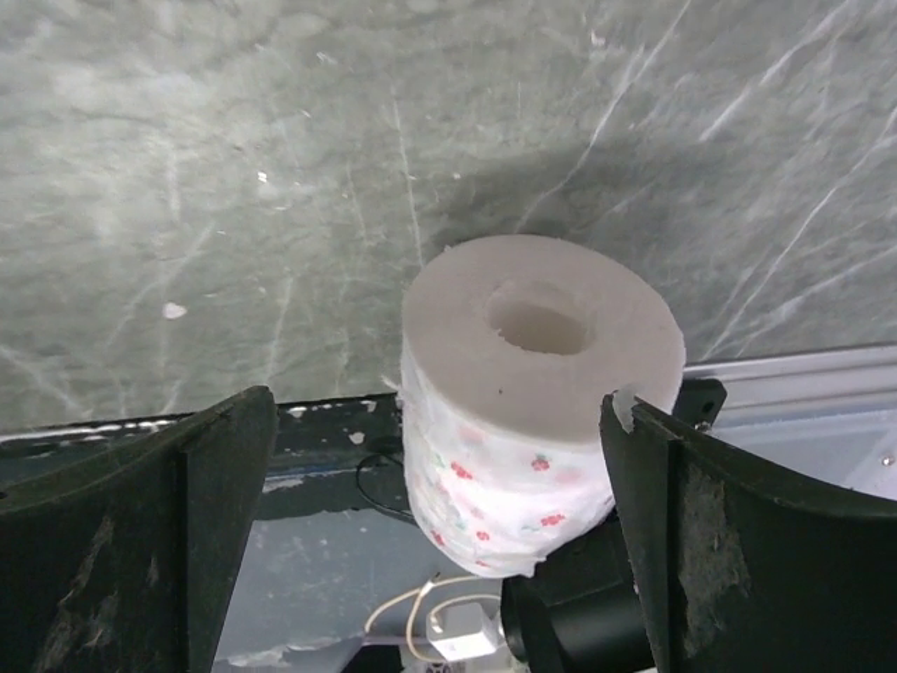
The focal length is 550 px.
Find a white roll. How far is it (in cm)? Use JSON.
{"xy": [524, 328], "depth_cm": 21.2}
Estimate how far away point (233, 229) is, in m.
0.229
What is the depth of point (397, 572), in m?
0.468
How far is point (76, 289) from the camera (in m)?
0.240
